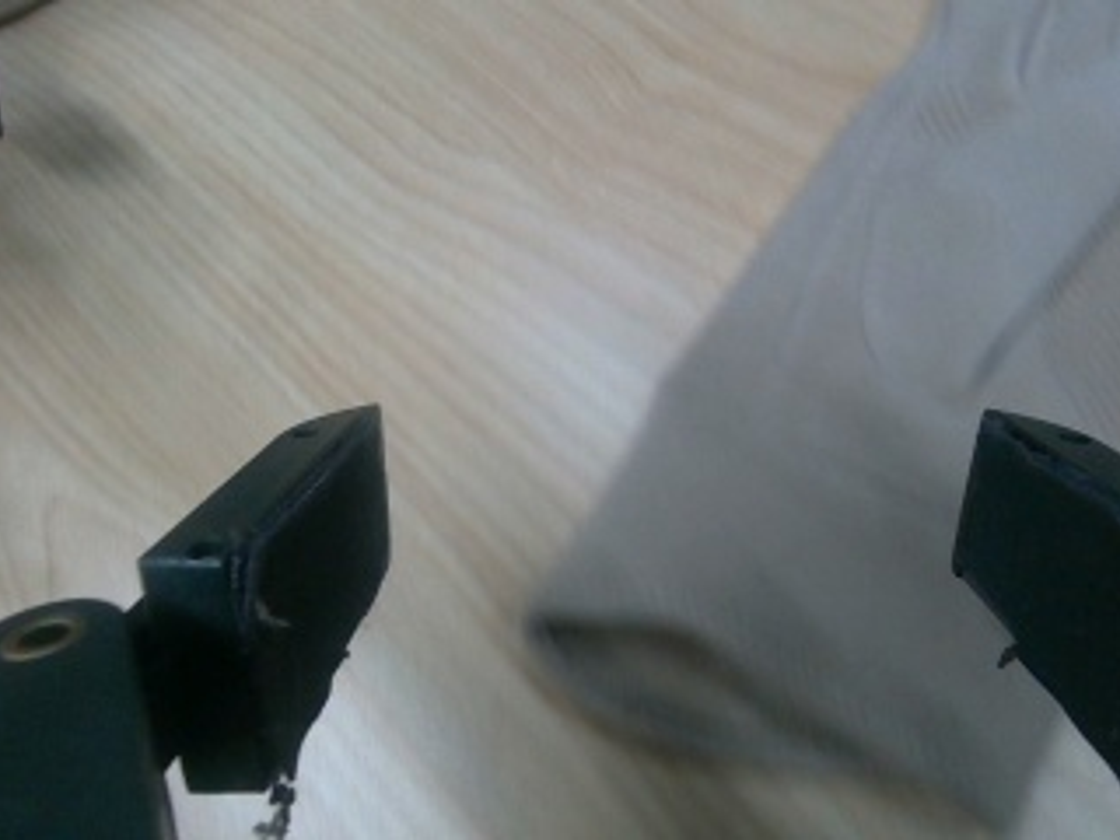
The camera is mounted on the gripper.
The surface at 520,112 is 0 mm above the table.
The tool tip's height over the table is 40 mm.
